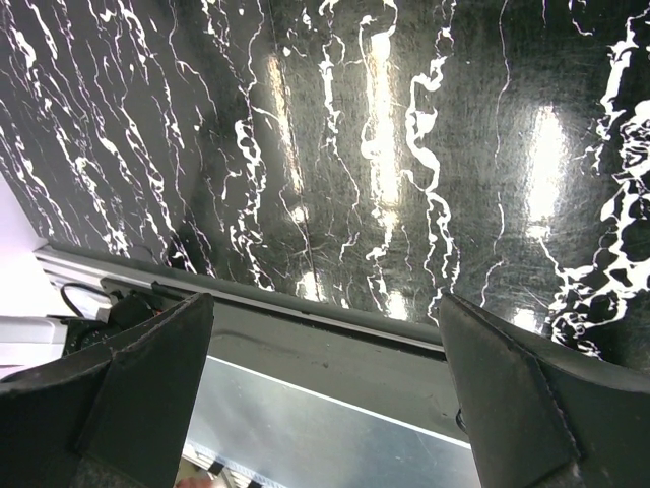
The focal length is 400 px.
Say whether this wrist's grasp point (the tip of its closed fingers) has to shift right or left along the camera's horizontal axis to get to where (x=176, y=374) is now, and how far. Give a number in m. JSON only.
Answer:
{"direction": "left", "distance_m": 0.042}

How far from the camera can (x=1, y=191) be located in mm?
673

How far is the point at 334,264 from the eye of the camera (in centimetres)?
41.0

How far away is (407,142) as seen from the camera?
1.010 ft

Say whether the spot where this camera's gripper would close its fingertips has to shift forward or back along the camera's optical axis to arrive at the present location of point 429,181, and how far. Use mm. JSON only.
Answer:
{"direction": "forward", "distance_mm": 167}

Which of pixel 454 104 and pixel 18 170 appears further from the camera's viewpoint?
pixel 18 170

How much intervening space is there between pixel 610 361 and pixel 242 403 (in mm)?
541

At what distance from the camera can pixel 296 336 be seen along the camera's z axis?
1.645ft

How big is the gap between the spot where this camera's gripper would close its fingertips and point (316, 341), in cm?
35.1

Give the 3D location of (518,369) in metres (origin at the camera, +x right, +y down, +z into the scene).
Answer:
(0.042, 0.027, 0.088)

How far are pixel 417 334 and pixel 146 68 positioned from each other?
15.08 inches

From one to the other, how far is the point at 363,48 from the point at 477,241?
173 millimetres

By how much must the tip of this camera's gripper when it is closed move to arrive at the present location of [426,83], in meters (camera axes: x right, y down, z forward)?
(0.070, -0.135, 0.130)

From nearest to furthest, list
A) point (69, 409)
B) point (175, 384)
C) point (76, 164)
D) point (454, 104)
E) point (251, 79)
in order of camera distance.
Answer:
point (69, 409)
point (175, 384)
point (454, 104)
point (251, 79)
point (76, 164)

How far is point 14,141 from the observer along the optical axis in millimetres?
581

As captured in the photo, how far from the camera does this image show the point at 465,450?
0.461 m

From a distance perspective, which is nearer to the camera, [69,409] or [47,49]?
[69,409]

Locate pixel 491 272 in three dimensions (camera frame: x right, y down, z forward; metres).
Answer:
(0.136, 0.021, 0.332)

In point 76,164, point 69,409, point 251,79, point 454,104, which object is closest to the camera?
point 69,409

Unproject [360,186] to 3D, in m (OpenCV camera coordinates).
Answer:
(0.027, -0.054, 0.348)

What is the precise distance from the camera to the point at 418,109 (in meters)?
0.291

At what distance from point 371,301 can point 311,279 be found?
71 mm

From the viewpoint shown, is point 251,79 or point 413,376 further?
point 413,376

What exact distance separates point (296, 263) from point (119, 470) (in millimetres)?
354

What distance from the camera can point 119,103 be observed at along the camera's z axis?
0.436 meters

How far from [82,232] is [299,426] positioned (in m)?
0.461

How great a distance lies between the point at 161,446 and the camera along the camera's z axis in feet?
0.341
